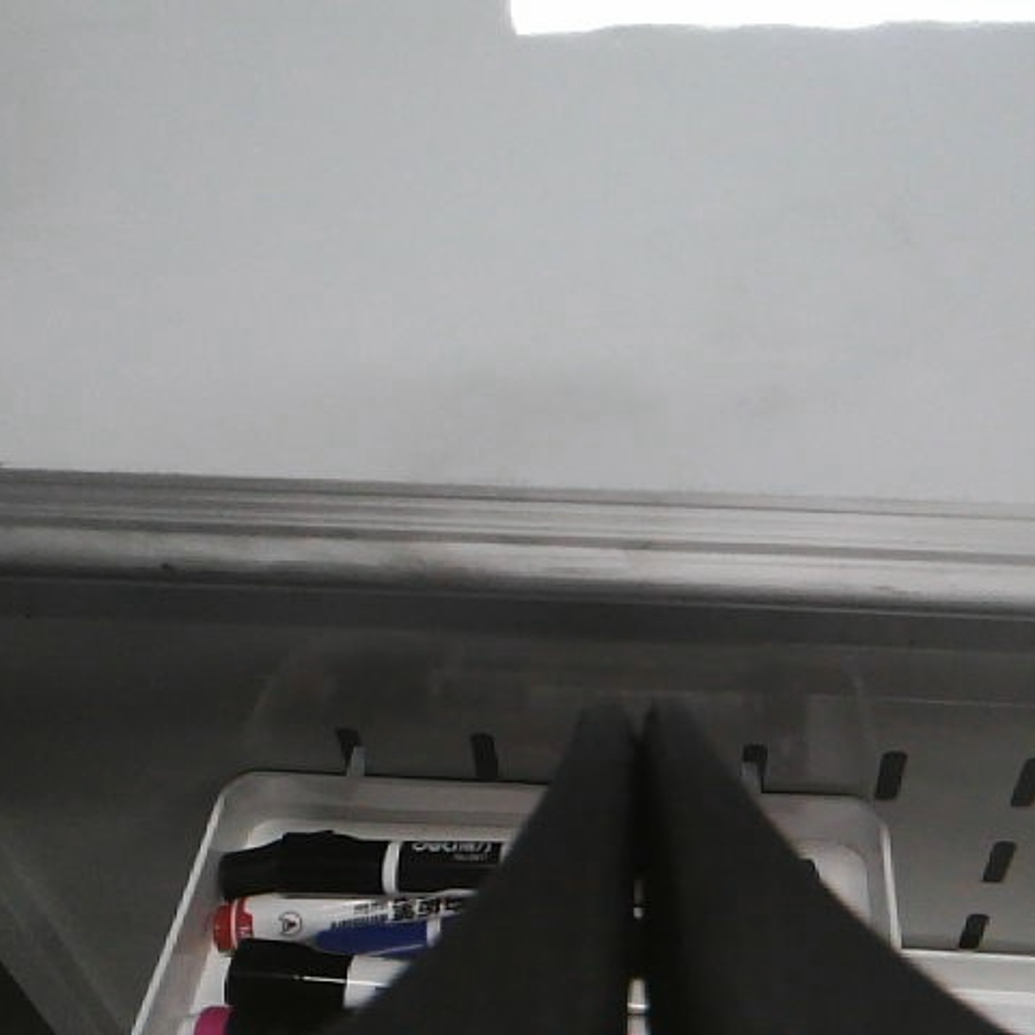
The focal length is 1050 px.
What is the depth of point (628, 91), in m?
0.21
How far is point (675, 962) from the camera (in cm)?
7.5
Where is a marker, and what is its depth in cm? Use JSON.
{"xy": [315, 863], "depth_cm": 30.7}
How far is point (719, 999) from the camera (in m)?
0.06
